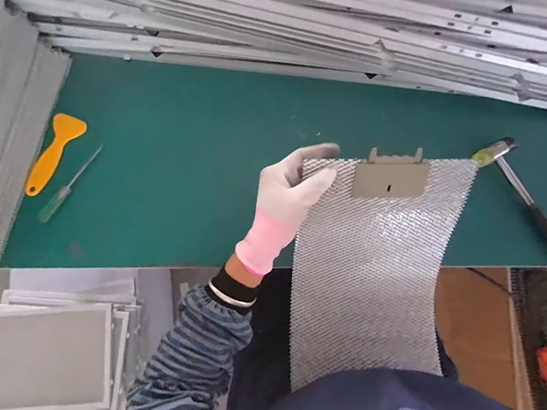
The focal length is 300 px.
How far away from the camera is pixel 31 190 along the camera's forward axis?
0.43 meters

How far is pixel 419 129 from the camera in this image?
50.4cm

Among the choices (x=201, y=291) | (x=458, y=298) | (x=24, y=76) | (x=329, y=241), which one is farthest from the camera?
(x=458, y=298)

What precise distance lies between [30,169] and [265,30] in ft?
1.31

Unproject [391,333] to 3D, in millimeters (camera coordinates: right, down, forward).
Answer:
(163, 177, 409)

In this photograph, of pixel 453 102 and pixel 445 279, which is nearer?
pixel 453 102

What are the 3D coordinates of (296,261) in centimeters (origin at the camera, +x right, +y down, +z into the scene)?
(3.1, 7.4, 38.8)

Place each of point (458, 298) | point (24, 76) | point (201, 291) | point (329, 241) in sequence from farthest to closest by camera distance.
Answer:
point (458, 298)
point (24, 76)
point (329, 241)
point (201, 291)

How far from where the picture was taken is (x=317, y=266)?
0.40 metres

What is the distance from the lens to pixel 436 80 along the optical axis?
0.44 metres

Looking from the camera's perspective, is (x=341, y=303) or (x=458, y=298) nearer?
(x=341, y=303)

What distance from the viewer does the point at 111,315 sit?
2.174 ft

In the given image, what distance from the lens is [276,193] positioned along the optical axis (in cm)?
30.8

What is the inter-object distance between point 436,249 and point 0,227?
0.59 meters

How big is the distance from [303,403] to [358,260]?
0.18 metres

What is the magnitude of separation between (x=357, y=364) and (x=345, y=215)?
0.677 ft

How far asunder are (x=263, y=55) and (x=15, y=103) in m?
0.36

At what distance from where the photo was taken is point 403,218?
0.37m

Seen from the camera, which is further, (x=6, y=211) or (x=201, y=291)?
(x=6, y=211)

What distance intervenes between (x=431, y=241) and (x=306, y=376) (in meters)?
0.24

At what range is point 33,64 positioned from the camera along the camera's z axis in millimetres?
433

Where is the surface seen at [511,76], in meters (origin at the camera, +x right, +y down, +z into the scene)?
(0.345, -0.187, 0.428)

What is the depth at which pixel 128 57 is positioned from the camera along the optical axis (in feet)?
1.54
